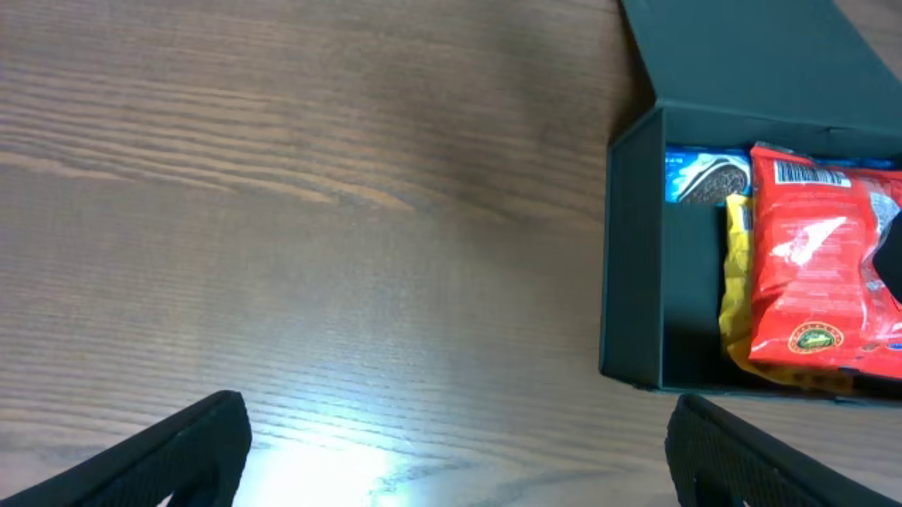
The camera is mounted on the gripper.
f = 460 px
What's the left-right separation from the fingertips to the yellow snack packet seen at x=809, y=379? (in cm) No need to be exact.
25 cm right
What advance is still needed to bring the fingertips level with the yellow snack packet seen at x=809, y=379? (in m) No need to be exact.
0.18 m
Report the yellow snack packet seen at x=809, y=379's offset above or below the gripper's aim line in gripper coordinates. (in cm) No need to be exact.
15 cm down
